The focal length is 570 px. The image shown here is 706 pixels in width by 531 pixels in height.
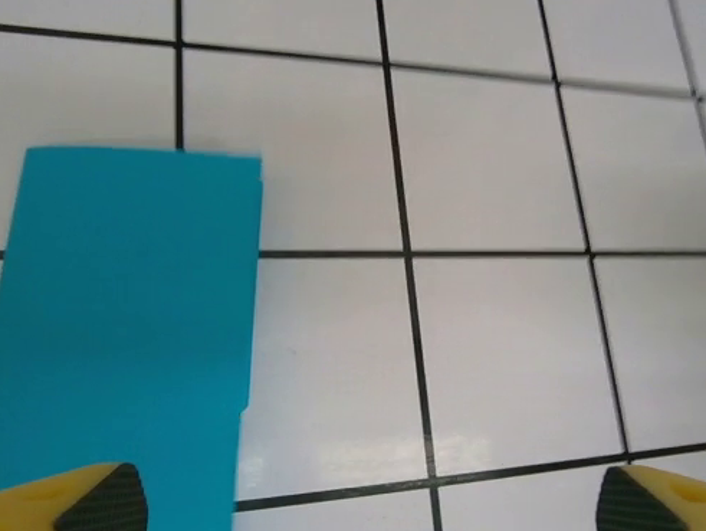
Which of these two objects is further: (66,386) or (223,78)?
(223,78)

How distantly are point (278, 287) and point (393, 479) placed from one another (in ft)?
0.306

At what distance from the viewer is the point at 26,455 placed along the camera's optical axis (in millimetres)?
199

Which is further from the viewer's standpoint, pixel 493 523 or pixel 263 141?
pixel 263 141

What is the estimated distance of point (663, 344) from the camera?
28.6 cm

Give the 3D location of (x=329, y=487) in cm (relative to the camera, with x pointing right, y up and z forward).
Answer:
(-0.9, -8.8, 22.4)

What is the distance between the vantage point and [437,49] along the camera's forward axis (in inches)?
11.83

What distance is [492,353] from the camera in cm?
25.9

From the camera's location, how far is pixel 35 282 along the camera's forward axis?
216 millimetres

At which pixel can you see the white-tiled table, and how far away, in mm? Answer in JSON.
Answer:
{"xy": [511, 167], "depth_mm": 292}

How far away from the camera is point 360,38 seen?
289mm

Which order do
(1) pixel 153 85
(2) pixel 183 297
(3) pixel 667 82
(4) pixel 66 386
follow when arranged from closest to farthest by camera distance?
(4) pixel 66 386, (2) pixel 183 297, (1) pixel 153 85, (3) pixel 667 82

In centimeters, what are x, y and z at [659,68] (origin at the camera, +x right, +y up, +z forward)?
(18.6, 11.9, 34.2)

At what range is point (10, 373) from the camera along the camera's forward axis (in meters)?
0.205

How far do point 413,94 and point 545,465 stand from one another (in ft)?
0.618

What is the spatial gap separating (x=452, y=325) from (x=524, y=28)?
0.593 ft

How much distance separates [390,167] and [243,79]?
79 mm

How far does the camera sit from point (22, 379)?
20.6 centimetres
